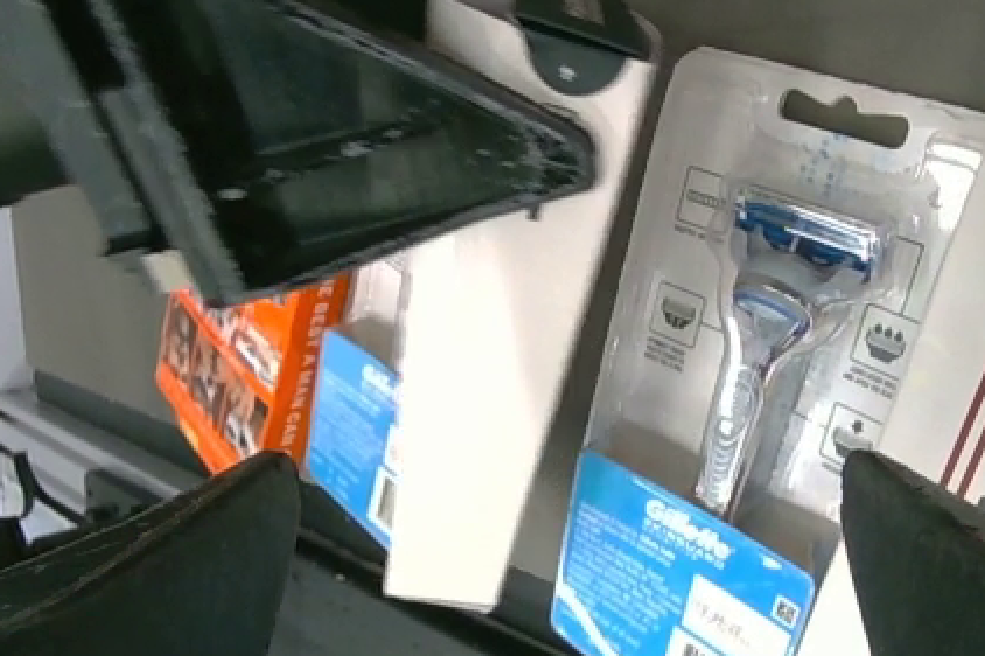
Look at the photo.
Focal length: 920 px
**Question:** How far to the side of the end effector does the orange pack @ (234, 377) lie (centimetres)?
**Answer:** Left: 15.5 cm.

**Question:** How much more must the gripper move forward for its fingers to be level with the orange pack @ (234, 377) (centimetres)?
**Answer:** 17.1 cm.

